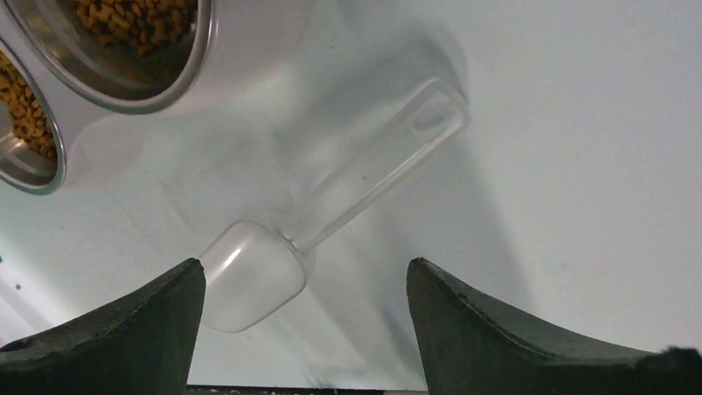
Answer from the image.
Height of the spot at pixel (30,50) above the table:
2.0 inches
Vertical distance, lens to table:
7.7 inches
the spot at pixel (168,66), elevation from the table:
1.0 inches
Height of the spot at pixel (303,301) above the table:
0.0 inches
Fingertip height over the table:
3.9 inches
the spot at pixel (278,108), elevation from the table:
0.0 inches
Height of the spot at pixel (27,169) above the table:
1.6 inches
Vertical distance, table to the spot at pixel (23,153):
1.3 inches
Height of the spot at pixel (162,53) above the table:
0.7 inches
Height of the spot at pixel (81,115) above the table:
2.1 inches
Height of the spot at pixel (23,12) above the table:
2.0 inches
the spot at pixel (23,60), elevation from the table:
2.0 inches
